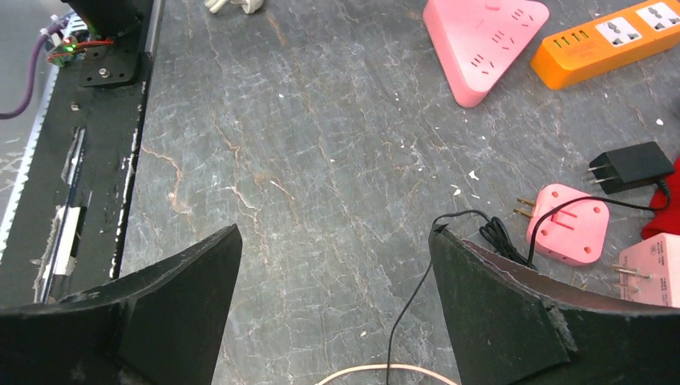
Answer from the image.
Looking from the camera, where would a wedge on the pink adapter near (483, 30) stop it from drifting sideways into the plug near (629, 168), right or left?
Right.
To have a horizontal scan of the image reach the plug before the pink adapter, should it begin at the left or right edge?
Right.
